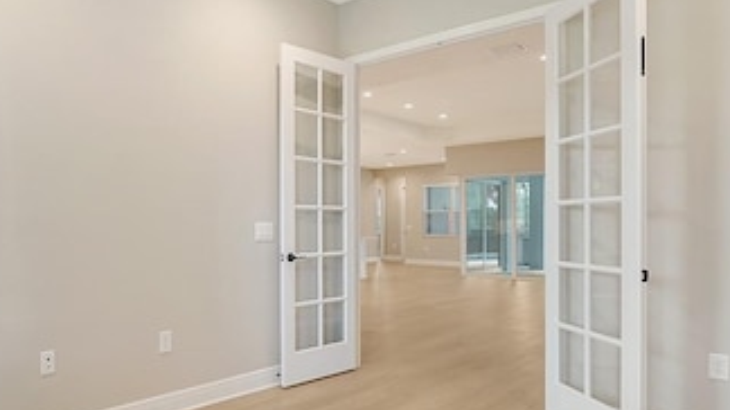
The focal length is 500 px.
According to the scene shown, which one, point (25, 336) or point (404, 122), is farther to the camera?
point (404, 122)

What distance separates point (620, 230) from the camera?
8.78ft

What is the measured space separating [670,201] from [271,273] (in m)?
2.34

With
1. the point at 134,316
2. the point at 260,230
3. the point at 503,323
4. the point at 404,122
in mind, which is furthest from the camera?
the point at 404,122

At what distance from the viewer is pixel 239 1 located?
332 cm

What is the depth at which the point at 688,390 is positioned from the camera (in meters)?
2.76

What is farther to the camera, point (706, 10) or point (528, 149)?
point (528, 149)

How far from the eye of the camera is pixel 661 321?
9.28ft

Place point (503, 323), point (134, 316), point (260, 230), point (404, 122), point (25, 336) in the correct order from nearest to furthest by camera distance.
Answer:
point (25, 336) < point (134, 316) < point (260, 230) < point (503, 323) < point (404, 122)

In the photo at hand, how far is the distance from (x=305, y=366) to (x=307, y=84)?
205cm

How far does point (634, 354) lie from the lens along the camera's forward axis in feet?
8.10

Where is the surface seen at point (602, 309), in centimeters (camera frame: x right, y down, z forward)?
(118, 55, 283)

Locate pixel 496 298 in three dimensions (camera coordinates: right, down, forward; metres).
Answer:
(1.85, 1.41, 7.89)

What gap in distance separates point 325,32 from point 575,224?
2319 mm

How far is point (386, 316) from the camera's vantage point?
20.3 ft

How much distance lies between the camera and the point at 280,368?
3413mm

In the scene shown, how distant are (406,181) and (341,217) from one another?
1048 centimetres

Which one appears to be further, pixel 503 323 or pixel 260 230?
pixel 503 323

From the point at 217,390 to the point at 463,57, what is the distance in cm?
392

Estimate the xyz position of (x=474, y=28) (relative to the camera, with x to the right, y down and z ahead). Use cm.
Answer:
(66, -115, 346)

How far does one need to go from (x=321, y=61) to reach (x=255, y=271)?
5.30 ft

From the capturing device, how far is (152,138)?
2782 millimetres

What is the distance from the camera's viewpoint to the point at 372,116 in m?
8.47
